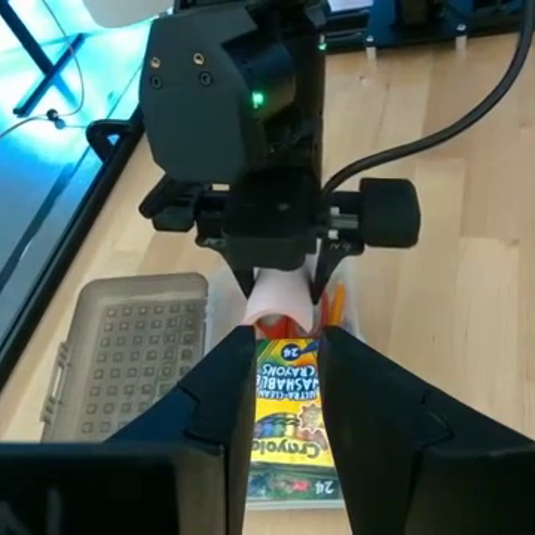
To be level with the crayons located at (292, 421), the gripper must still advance 7.2 inches.
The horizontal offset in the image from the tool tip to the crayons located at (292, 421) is 1.0 inches to the right.
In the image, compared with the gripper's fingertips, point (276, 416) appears lower.
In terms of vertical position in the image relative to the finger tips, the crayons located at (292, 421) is further down.
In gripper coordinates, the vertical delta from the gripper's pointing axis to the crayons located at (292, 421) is 6.2 inches down.
